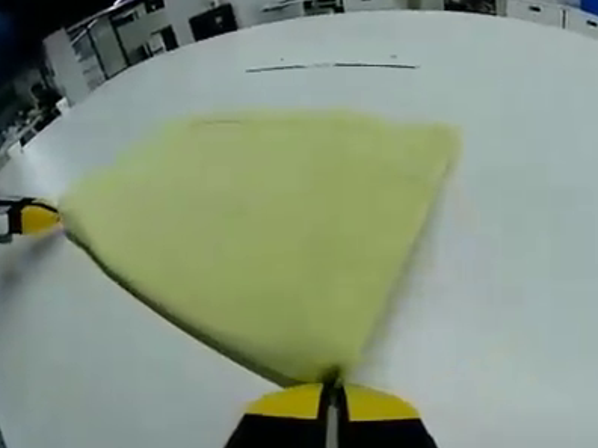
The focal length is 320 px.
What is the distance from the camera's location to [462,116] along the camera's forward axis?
0.804 feet

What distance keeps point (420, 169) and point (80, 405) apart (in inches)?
9.99

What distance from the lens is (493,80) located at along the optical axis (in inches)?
11.64

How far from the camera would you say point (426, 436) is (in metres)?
0.066

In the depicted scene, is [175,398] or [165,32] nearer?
[175,398]

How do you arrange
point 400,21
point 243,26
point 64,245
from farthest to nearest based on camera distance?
1. point 243,26
2. point 400,21
3. point 64,245

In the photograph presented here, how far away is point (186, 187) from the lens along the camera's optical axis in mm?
247

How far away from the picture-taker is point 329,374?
11.5cm

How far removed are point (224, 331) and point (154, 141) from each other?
0.307 metres

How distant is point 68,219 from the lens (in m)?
0.278

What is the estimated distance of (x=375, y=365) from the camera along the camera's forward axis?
4.69 inches

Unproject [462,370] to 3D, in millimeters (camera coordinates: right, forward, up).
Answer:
(65, 107, -59)

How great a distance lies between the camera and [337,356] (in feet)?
0.393

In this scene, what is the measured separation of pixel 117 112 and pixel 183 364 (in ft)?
2.264

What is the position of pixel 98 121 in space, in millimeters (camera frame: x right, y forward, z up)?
(-483, 629, 247)

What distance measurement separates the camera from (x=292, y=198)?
0.196m

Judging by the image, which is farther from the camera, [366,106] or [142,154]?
[142,154]

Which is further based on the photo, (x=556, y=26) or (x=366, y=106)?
(x=556, y=26)

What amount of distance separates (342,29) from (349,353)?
72.7cm

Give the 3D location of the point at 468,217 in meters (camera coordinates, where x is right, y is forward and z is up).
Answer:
(0.096, 0.164, 0.004)

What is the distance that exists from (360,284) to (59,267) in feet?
0.880

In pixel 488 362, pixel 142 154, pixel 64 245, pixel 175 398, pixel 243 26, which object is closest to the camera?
pixel 488 362

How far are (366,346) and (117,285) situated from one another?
0.171 metres
